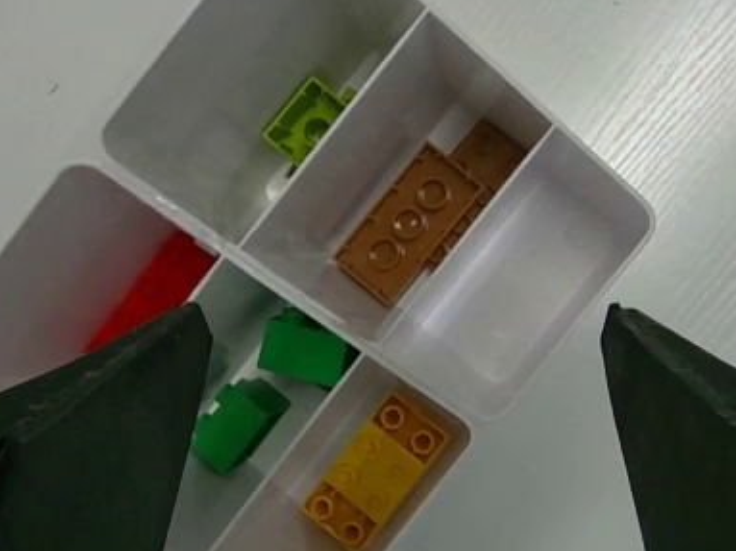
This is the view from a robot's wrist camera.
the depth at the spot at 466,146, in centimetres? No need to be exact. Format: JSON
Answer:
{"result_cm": 31}
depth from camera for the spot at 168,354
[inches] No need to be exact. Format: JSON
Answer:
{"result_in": 5}
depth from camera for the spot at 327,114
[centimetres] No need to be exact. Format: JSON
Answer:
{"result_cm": 31}
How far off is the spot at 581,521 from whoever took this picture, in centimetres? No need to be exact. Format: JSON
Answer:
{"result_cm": 32}
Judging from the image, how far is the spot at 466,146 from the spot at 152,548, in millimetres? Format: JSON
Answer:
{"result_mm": 224}
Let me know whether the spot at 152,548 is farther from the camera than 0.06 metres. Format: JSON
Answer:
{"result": true}
